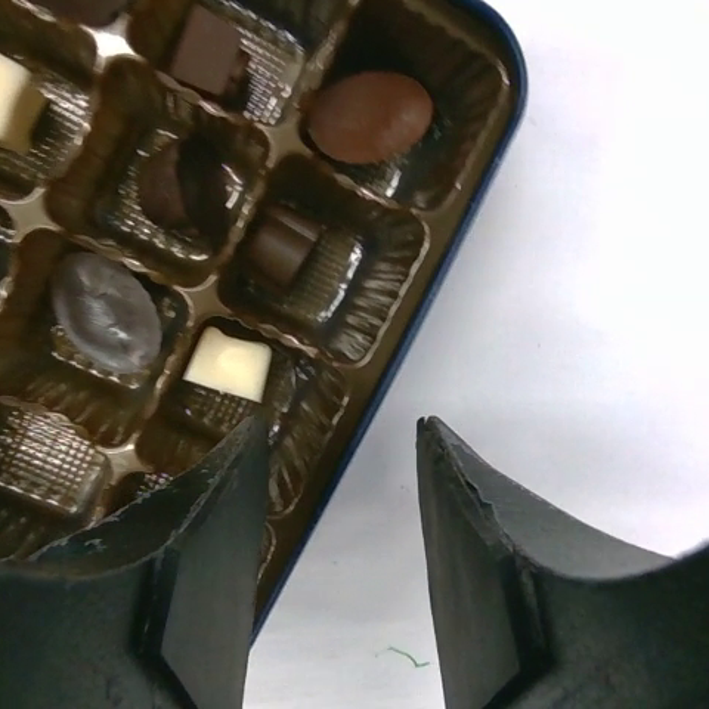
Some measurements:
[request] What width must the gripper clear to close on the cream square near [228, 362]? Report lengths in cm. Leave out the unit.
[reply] 2.0
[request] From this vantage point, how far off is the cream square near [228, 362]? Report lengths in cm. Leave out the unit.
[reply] 16.6
